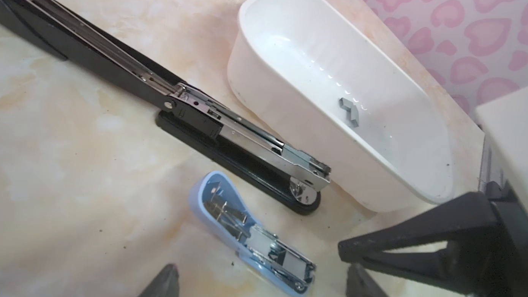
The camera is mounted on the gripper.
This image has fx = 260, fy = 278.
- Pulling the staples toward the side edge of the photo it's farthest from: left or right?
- left
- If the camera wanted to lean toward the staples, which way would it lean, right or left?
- right
